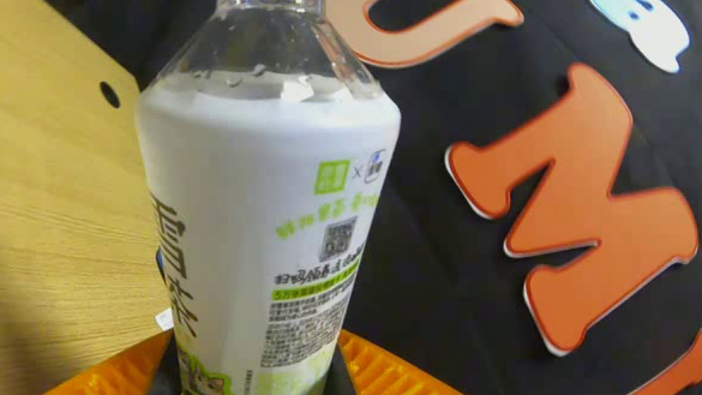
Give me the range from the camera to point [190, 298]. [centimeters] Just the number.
7.8
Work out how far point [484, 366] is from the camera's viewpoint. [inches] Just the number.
16.5
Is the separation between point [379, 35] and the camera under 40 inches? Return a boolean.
True
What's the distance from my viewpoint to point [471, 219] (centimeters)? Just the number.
46.4
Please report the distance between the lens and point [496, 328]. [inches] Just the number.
16.9
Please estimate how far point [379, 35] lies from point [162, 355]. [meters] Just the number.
0.547
